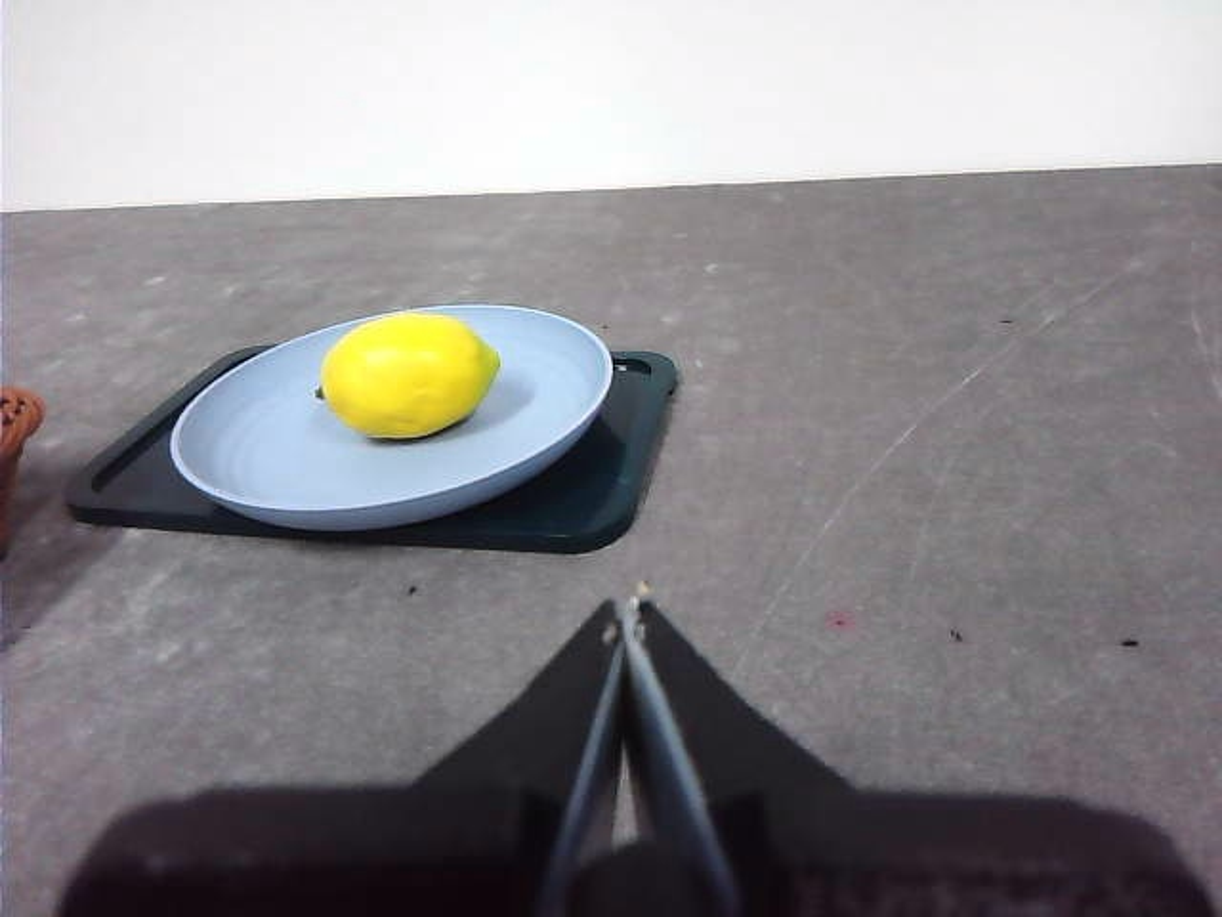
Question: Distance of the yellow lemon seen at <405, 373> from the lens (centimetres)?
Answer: 38.5 cm

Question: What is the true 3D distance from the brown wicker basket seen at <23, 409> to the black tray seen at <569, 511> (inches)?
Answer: 9.1 in

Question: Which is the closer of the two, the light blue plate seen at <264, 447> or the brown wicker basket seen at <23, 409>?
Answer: the brown wicker basket

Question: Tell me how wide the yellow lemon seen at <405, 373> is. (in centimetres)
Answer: 7.8 cm

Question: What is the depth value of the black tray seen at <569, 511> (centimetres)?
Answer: 36.2 cm

